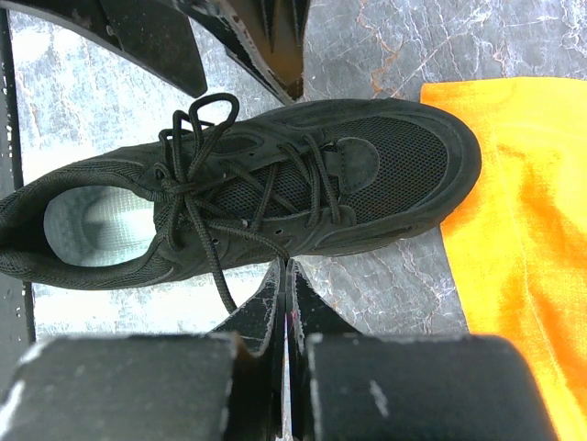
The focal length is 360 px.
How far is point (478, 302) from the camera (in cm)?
24.2
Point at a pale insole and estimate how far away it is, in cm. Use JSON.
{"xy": [96, 225], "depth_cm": 23.1}
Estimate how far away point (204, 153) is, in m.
0.167
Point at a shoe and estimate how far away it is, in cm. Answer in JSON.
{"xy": [335, 176], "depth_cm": 18.6}
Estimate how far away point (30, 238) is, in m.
0.194
